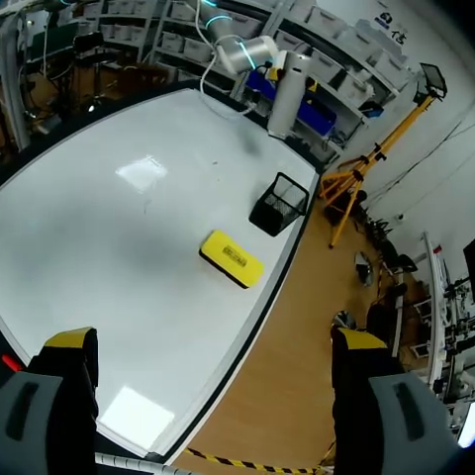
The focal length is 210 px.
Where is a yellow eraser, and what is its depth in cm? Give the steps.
Location: (220, 249)
Endpoints: (206, 239), (259, 279)
Apparent size = √((259 - 206)² + (279 - 239)²) = 66 px
Actual size ≈ 11.3 cm
Depth = focal length · actual size / apparent size = 210 · 11.3 / 66 = 36.0 cm
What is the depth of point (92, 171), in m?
0.360
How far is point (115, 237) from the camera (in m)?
0.323
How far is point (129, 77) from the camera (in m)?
1.535
